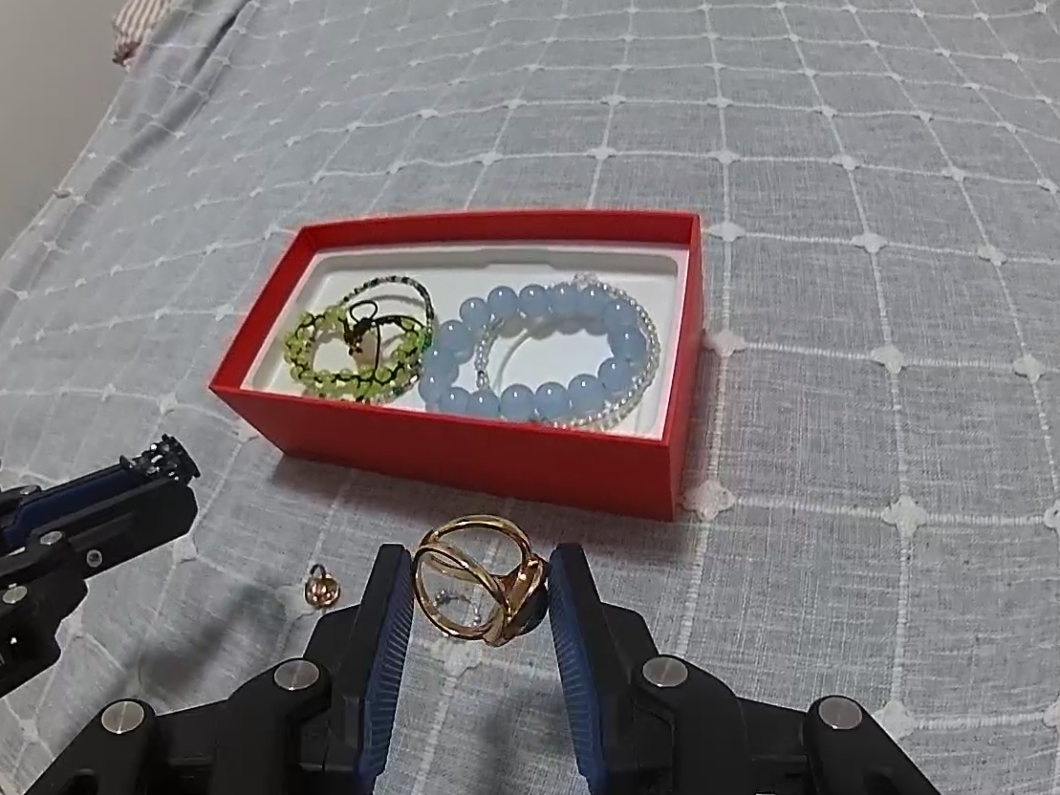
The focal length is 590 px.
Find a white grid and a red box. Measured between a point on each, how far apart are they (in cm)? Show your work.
White grid: pixel (159, 208), depth ≈ 49.1 cm
Red box: pixel (610, 472), depth ≈ 16.7 cm
Difference across the image ≈ 41.7 cm
Depth difference = 49.1 - 16.7 = 32.4 cm
Total distance = √(difference across the image² + depth difference²) = √(41.7² + 32.4²) = 52.8 cm
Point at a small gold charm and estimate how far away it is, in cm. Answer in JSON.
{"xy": [323, 592], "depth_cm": 20.9}
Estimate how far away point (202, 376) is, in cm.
30.7
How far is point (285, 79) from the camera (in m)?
0.608
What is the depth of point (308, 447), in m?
0.236
